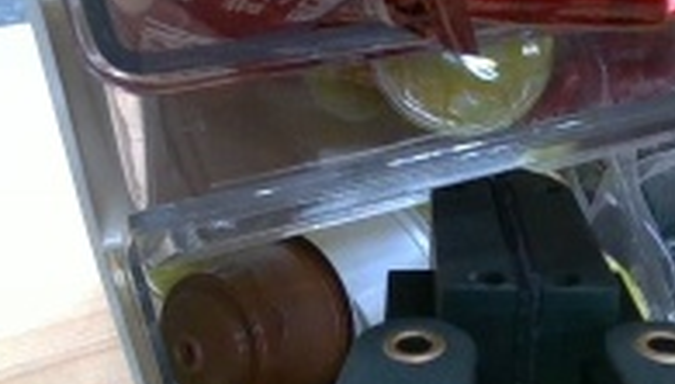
In three-dimensional space, how far apart are the spot at (126, 320) and the spot at (157, 70) (centimeters)?
About 10.2 centimetres.
The spot at (19, 337) is how far from the camera (centimeters)?
I'd say 28.1 centimetres.
Tell me the distance from the viewpoint to the spot at (226, 316). I need it in centimeters.
It's 18.7 centimetres away.
Of the spot at (572, 254) and the spot at (126, 320), which lies nearer to the camera?
I'd say the spot at (572, 254).
How far does the spot at (240, 288) lie from the point of view of this shot (centimeters)?
Its depth is about 19.0 centimetres.
